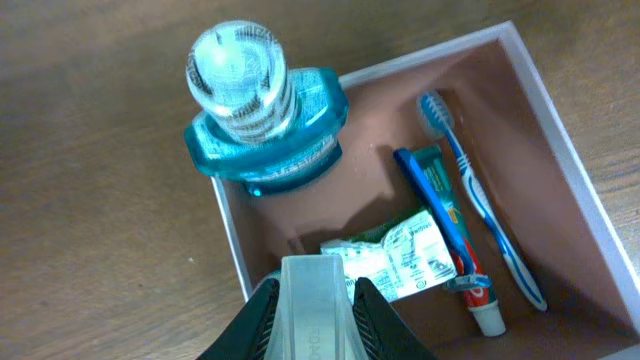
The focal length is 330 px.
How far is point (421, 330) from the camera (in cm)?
24.8
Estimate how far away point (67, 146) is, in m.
0.289
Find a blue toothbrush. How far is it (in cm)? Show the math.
Location: (432, 105)
Endpoints: (425, 93), (530, 302)
Span in the image = √((530 − 425)² + (302 − 93)²) = 234 px
Physical span ≈ 17.8 cm
Distance from the camera = focal length × physical span / span in the image = 330 × 17.8 / 234 = 25.1 cm
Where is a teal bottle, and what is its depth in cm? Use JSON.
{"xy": [261, 135], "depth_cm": 12.0}
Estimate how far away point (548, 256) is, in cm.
22.1
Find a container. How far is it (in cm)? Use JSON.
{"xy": [478, 65], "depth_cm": 22.0}
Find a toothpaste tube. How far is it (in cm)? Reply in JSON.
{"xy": [481, 300], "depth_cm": 23.0}
